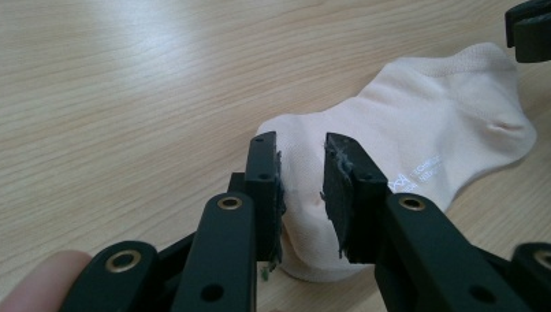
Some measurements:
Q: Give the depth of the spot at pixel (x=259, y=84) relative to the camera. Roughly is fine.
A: 19 cm
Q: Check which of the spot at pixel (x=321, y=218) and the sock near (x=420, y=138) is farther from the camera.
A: The sock near (x=420, y=138)
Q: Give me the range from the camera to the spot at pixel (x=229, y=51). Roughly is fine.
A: 20 cm
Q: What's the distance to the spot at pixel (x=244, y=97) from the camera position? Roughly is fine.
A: 18 cm
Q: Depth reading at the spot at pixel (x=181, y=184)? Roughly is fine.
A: 14 cm
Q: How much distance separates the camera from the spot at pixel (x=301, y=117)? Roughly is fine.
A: 16 cm
